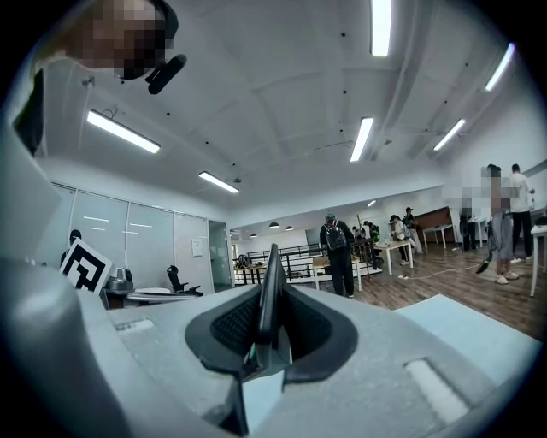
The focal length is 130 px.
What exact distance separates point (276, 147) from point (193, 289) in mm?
3731

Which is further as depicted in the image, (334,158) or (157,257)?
(334,158)

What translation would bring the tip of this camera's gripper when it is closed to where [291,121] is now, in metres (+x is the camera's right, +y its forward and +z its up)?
(0.344, 2.176, 2.094)

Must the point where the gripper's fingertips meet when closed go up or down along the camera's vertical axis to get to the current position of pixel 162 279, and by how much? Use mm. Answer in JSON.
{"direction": "down", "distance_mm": 1196}

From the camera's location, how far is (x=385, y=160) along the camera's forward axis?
3.16 meters

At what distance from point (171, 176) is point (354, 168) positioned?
518.2 cm

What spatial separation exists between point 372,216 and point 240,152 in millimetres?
6960

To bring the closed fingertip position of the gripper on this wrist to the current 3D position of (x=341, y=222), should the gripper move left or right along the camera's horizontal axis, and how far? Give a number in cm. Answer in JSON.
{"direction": "right", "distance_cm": 126.0}

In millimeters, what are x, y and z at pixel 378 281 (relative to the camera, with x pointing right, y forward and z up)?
(2384, 2365, -1428)

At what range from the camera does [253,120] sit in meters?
2.15

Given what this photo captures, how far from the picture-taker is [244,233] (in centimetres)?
609.8

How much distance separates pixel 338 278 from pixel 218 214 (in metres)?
3.88

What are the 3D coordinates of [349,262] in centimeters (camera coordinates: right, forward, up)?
(136.9, 212.5, -76.8)

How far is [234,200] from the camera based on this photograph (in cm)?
466.8

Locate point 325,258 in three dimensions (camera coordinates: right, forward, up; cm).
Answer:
(121.5, 297.8, -93.9)

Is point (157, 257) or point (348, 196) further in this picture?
point (348, 196)

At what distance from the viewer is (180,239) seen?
2.71 meters

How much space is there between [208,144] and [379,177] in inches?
189.15

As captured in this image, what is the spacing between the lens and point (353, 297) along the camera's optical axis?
2055 millimetres

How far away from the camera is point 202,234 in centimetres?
341.0

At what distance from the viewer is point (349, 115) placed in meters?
2.06

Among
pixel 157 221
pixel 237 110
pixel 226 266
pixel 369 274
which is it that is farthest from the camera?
pixel 226 266

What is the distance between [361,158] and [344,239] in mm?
2928

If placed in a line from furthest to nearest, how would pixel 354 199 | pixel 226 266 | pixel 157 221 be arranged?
pixel 226 266, pixel 354 199, pixel 157 221

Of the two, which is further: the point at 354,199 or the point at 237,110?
the point at 354,199

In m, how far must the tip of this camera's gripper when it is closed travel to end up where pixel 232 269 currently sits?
4.73

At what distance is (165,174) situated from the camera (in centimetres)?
251.2
